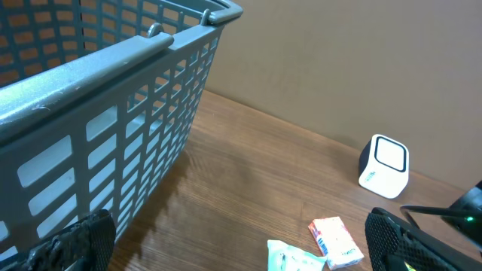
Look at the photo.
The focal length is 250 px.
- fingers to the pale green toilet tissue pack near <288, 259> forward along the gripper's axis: 15.1 cm
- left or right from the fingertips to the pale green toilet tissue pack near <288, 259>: right
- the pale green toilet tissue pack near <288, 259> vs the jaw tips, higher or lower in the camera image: lower
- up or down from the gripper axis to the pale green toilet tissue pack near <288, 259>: down
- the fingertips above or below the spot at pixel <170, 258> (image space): above
